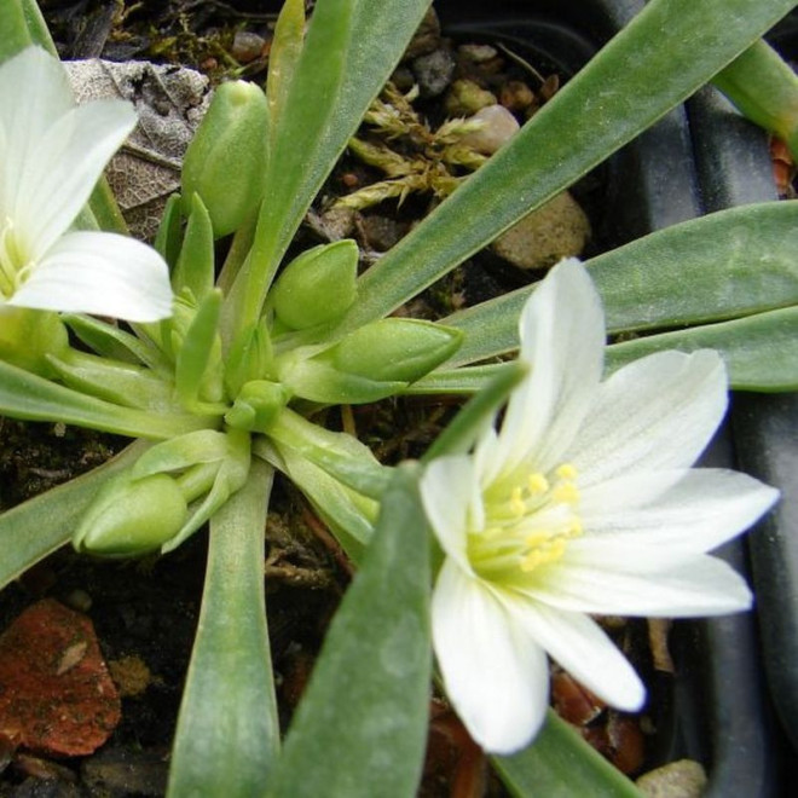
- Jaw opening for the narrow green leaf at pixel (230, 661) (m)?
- 0.007 m
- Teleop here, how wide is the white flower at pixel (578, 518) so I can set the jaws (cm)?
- 3.3 cm
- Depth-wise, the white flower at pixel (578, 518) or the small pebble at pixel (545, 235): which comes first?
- the white flower
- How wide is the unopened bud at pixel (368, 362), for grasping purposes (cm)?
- 0.6 cm
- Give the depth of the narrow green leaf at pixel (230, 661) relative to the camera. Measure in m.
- 0.147 m
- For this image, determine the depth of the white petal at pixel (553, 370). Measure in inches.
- 5.3 in
